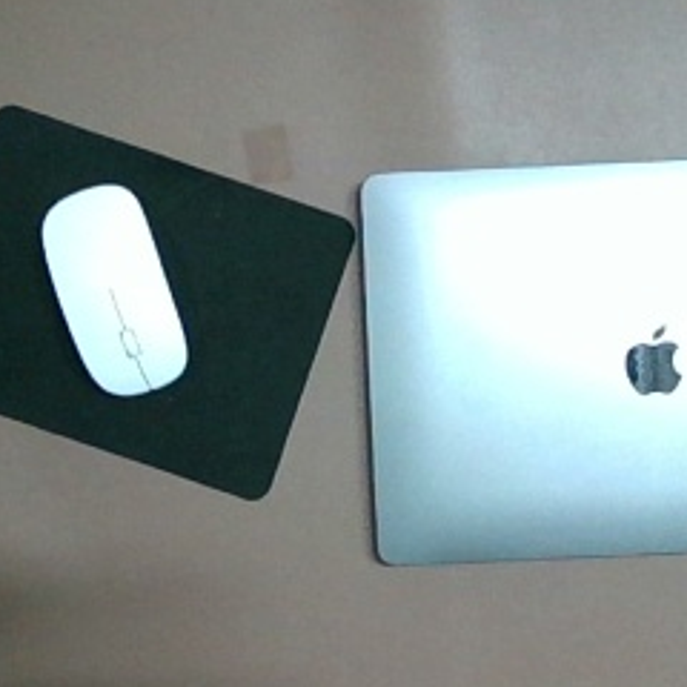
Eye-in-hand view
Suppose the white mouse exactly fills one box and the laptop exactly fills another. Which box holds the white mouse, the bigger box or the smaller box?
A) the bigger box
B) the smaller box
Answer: B) the smaller box
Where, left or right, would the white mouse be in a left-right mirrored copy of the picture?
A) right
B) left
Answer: A) right
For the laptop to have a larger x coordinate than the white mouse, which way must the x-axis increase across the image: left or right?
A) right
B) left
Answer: A) right
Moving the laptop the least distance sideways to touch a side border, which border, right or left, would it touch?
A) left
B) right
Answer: B) right
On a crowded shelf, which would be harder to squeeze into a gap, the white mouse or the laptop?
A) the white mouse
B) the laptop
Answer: B) the laptop
